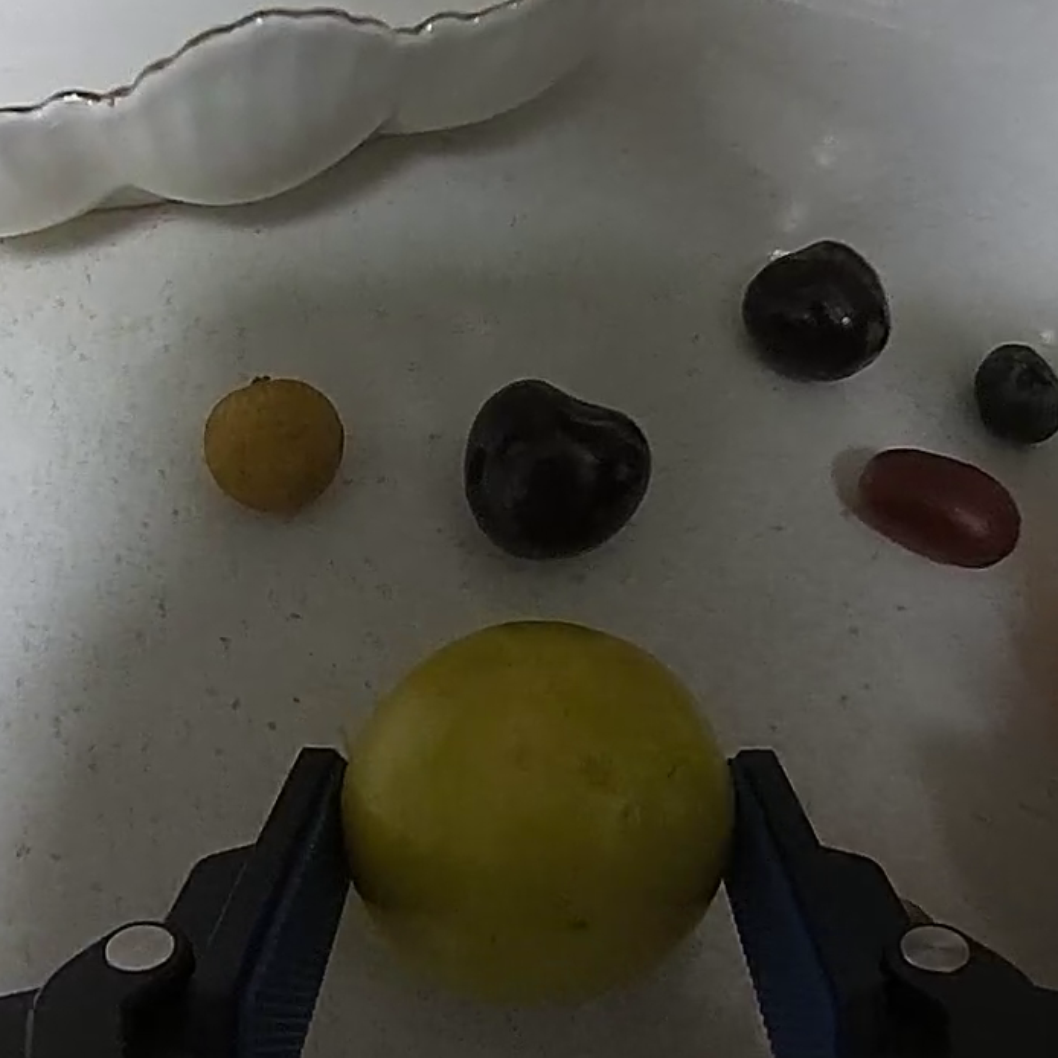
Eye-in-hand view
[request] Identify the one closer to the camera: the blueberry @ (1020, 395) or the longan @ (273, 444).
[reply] the longan
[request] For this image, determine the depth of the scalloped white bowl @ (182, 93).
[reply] 4.6 in
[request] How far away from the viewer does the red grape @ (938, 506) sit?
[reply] 6.2 in
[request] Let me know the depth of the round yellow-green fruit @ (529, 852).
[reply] 3.6 in
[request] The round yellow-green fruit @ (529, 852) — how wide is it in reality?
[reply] 1.7 in
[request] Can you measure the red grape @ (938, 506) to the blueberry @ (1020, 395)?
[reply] 1.6 in
